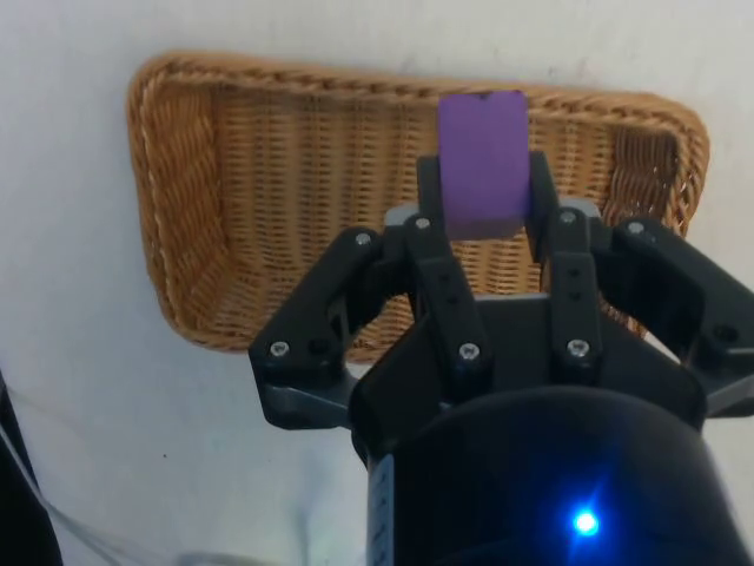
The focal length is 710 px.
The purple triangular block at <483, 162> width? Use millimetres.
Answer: 25 millimetres or so.
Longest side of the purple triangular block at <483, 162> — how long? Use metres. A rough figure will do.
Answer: Maybe 0.04 metres.
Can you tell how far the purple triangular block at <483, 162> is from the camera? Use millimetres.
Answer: Roughly 202 millimetres.
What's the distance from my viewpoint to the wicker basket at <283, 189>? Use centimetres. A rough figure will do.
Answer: 44 centimetres.
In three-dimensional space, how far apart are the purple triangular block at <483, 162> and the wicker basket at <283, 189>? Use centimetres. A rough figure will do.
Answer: Roughly 26 centimetres.
